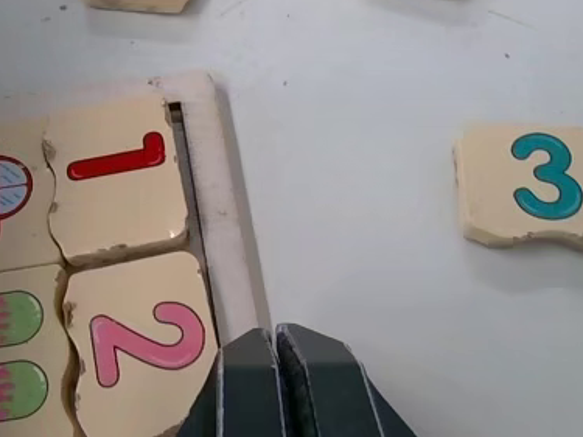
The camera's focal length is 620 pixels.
- What gripper opening do I need for the number tile at column 140, row 327 (centimeters)?
- 3 cm.
- How much distance separates the camera from the number tile at column 140, row 327 (centimeters)?
- 12 cm.
